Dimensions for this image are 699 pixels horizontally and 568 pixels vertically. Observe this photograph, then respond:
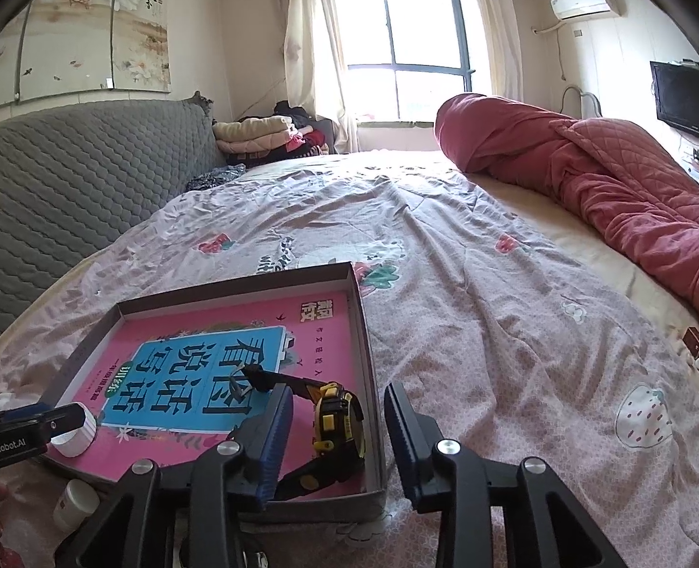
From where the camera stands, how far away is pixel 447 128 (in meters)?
0.86

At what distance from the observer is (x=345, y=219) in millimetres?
527

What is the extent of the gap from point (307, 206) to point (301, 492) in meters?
0.56

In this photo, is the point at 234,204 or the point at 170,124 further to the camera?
the point at 170,124

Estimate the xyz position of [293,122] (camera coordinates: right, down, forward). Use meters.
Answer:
(-0.424, -1.296, 2.068)

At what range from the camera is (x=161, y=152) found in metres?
1.05

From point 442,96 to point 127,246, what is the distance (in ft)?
11.80

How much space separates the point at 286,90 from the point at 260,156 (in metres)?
1.12

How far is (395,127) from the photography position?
256.4 centimetres

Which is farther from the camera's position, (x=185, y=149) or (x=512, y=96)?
(x=512, y=96)

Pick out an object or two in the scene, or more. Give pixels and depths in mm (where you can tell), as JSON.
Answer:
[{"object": "rolled red quilt", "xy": [608, 185]}, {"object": "small white bottle", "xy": [74, 503]}, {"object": "shallow grey box", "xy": [368, 354], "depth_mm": 181}, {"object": "grey quilted headboard", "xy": [55, 180]}, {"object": "white lid", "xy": [76, 433]}]

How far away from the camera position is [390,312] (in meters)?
0.27

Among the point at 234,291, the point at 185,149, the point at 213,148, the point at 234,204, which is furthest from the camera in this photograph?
the point at 213,148

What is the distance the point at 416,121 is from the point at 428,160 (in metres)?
1.85

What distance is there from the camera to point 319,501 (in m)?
0.09

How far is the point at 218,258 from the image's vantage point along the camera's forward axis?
1.475 ft

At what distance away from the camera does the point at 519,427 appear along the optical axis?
152 millimetres

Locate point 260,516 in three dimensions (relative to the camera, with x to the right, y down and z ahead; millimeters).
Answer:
(-42, 107, 102)
